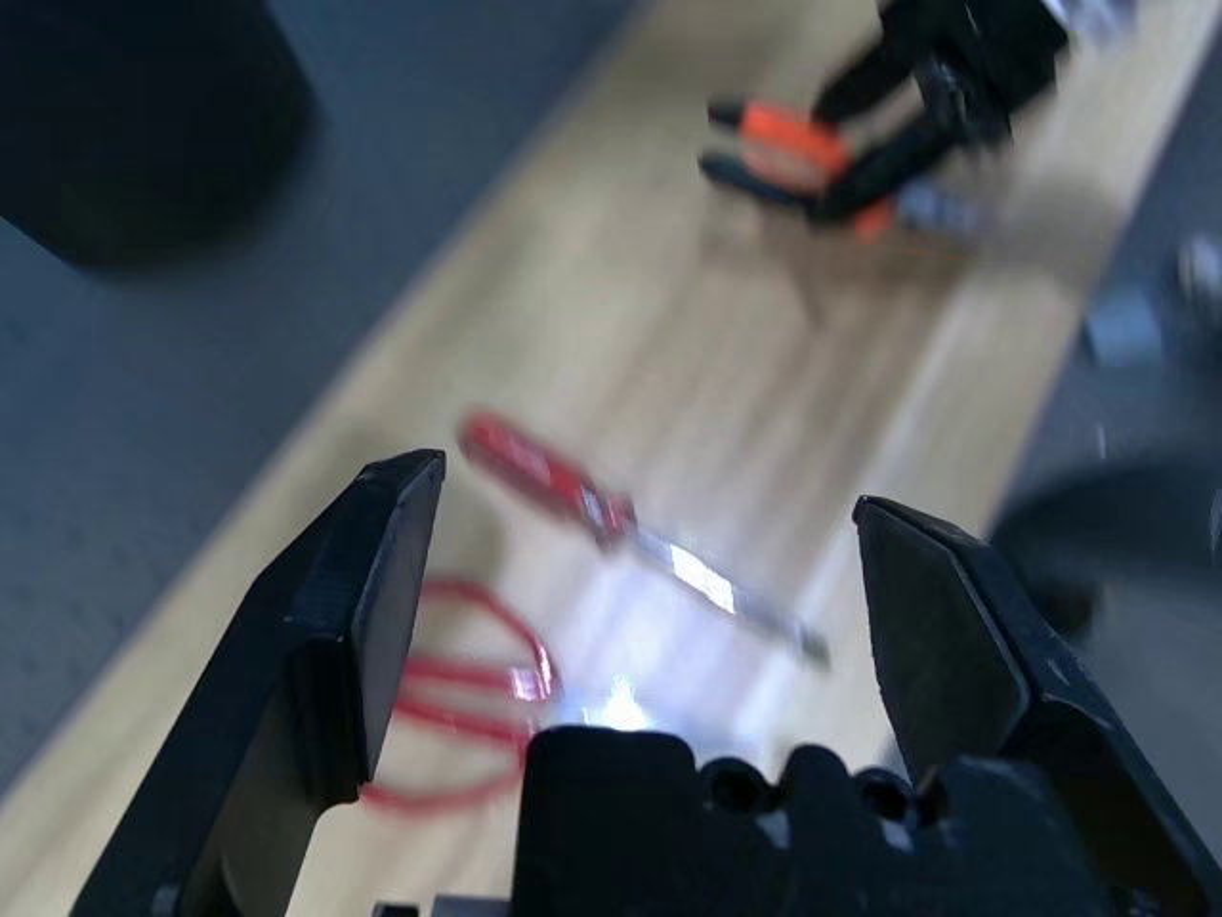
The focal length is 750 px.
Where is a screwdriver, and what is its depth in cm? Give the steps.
Pixel: (493, 444)
Opposite edges: (465, 424), (829, 663)
Span in the image = sqrt((829 - 465)^2 + (663 - 424)^2) = 435 px
Physical span ≈ 19.5 cm
Depth = focal length * physical span / span in the image = 750 * 19.5 / 435 = 33.6 cm
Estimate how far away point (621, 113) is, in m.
0.429
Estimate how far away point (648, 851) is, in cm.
5.6
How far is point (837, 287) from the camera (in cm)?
36.4
